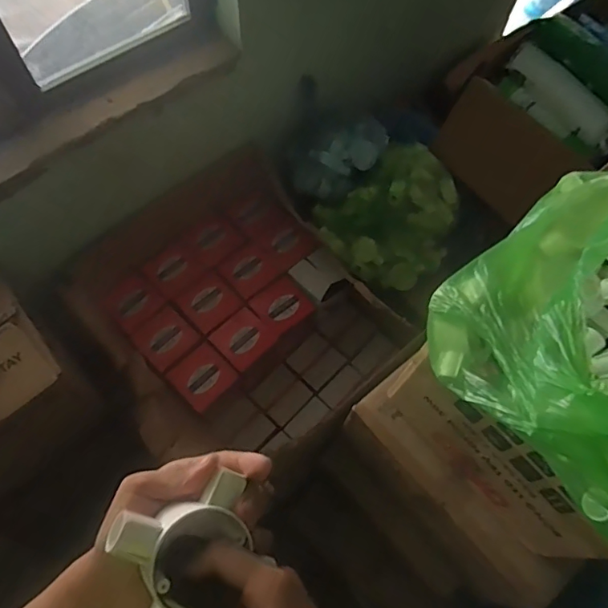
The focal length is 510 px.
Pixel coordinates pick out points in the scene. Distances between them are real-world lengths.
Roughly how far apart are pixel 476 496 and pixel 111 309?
33.21 inches

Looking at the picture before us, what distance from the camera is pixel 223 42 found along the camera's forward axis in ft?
3.200

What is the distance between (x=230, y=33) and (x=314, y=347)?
74.1 centimetres

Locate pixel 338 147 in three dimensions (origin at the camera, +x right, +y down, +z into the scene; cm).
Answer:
(8.0, -36.7, 118.5)

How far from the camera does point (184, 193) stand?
116.1 cm

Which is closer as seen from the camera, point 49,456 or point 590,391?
point 590,391

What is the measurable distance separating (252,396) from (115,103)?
727 mm

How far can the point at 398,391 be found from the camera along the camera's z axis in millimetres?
824

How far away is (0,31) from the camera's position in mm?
765

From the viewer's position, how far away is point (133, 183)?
1.059 metres

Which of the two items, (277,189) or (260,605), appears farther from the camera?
(277,189)

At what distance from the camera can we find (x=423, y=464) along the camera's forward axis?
799 millimetres

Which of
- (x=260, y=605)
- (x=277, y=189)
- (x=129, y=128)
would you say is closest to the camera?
(x=260, y=605)

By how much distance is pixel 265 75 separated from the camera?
1.055 meters

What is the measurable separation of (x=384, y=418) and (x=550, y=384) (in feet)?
1.710

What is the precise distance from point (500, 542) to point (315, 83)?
3.082 feet

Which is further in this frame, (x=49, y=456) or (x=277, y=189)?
(x=277, y=189)

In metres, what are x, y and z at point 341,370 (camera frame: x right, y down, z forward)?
(0.096, 0.173, 1.307)

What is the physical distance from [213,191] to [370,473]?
2.420ft

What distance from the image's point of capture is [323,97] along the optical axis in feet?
3.679

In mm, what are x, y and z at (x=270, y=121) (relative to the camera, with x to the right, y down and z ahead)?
(-75, -409, 1137)

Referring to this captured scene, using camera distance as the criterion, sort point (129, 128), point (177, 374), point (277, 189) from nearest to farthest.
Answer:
point (129, 128) < point (177, 374) < point (277, 189)

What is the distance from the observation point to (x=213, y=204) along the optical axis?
3.990 ft
